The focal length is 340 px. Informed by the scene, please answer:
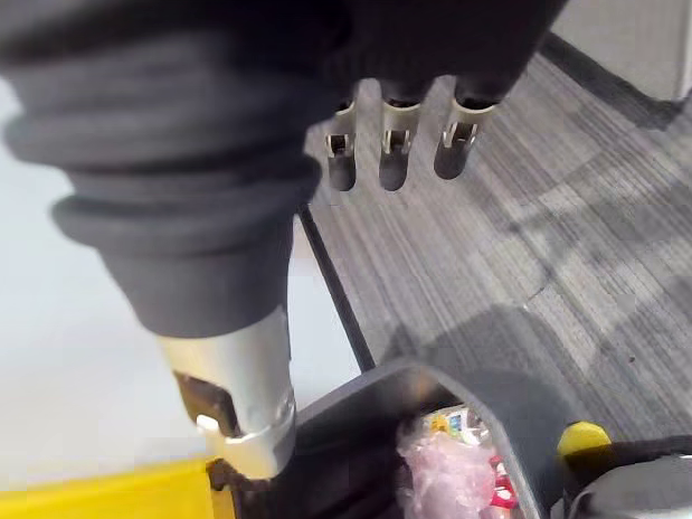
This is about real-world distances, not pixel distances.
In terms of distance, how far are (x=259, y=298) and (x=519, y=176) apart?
0.66 meters

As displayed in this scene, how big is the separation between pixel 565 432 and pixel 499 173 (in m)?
0.43

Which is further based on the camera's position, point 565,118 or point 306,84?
point 565,118

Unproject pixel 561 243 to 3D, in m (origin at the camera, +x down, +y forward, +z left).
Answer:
(-0.026, 0.553, -0.347)

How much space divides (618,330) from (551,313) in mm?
85

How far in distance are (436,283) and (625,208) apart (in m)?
0.31

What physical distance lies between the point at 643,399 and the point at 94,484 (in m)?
0.64

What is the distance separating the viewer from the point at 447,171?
0.576 ft

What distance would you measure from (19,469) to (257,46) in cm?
37.4

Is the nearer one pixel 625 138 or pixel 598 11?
pixel 598 11

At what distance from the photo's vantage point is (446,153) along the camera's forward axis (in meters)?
0.16

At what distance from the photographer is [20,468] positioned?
25.0cm

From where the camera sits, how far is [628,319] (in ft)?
1.58

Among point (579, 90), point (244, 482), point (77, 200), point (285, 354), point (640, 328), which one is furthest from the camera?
point (579, 90)

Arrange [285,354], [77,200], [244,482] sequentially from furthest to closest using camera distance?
[244,482] > [285,354] > [77,200]

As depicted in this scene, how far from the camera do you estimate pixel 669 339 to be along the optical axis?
0.45 metres

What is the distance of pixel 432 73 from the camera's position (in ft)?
0.20

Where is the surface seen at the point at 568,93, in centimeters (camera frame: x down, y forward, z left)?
(-28.6, 59.8, -38.3)

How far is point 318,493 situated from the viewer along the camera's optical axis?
14.66 inches

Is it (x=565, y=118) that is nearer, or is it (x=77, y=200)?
(x=77, y=200)

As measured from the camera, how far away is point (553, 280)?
54.7cm

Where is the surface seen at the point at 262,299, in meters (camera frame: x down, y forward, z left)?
(0.007, 0.060, 0.015)

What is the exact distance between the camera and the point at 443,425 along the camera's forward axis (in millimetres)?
456
